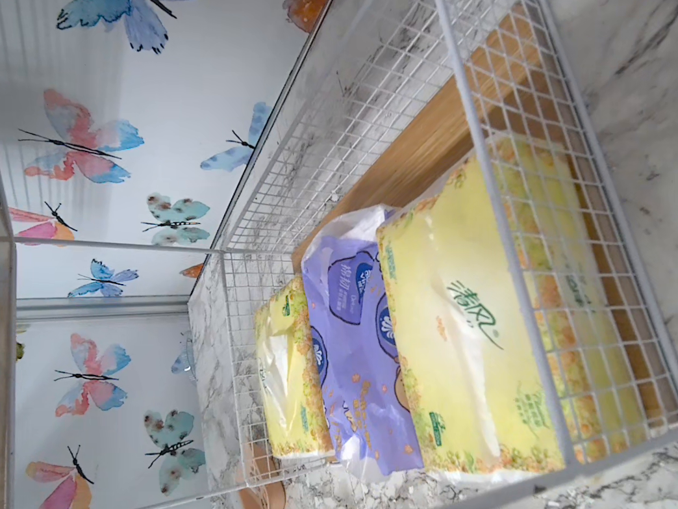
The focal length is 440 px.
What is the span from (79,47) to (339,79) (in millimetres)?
257

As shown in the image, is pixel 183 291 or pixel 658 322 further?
pixel 183 291

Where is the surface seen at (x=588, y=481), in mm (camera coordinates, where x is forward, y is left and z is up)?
(191, -116, -99)

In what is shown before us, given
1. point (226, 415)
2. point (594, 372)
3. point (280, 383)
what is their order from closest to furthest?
point (594, 372) → point (280, 383) → point (226, 415)

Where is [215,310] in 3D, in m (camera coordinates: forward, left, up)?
(0.714, 0.202, -0.089)

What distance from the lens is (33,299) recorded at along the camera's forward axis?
2.636ft

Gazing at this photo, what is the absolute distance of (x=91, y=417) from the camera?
31.01 inches

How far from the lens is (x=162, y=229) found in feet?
2.35

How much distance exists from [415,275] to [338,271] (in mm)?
76

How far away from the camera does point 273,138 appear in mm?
509

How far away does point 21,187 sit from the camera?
0.57m

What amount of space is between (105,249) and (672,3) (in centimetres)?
75.8

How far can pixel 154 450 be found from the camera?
0.81m

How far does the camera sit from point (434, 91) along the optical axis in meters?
0.29

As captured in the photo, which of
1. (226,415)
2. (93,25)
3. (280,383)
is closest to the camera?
(280,383)

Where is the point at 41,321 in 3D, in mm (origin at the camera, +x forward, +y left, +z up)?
(818, 555, -121)

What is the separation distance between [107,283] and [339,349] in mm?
700

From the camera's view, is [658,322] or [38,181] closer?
[658,322]

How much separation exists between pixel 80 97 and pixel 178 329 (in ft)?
1.76

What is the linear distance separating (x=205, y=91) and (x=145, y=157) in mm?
130

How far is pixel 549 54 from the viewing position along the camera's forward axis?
21.2cm

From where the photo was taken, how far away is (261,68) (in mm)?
500

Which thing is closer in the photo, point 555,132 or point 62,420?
point 555,132
